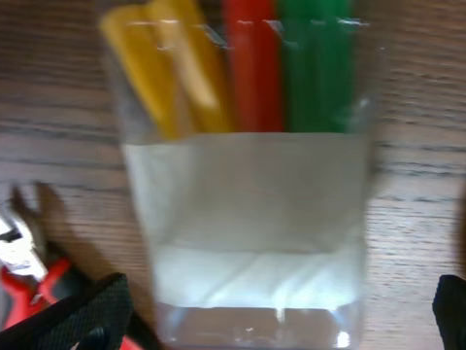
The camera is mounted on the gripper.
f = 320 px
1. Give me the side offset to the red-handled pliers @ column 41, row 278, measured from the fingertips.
left 8.9 cm
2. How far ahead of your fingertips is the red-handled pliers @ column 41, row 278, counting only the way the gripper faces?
1.8 cm
